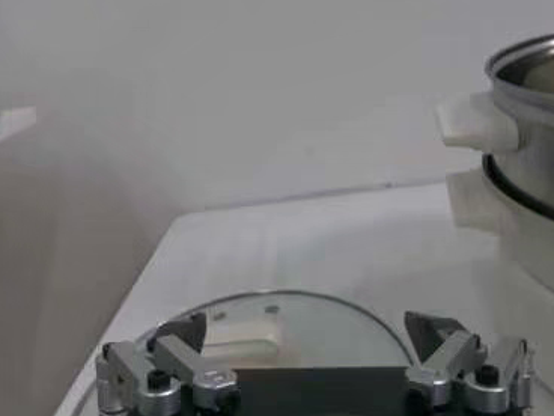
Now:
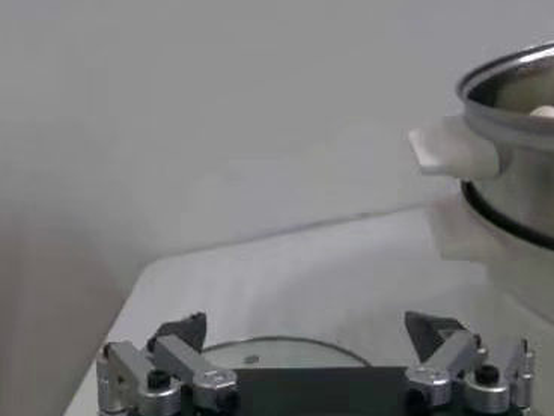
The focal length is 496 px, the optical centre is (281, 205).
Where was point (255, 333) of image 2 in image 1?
[276, 286]
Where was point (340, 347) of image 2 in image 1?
[358, 306]
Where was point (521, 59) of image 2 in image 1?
[553, 41]
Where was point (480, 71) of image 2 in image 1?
[511, 51]
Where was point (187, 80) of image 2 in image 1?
[226, 41]
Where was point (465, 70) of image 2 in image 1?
[495, 49]
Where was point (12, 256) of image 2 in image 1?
[51, 200]
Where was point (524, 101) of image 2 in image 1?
[553, 82]
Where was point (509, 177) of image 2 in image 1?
[528, 152]
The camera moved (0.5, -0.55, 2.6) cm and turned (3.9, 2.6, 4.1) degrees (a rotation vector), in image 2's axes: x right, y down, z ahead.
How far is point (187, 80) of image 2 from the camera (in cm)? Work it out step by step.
In image 1: (226, 41)
Lens distortion: small
Corrected for the turn = (226, 41) rotated by (-3.9, -2.6, -4.1) degrees = (194, 82)
Disparity in x = 194 − 187 = 7 px, too small to triangulate
Estimated depth ≈ 64.2 cm
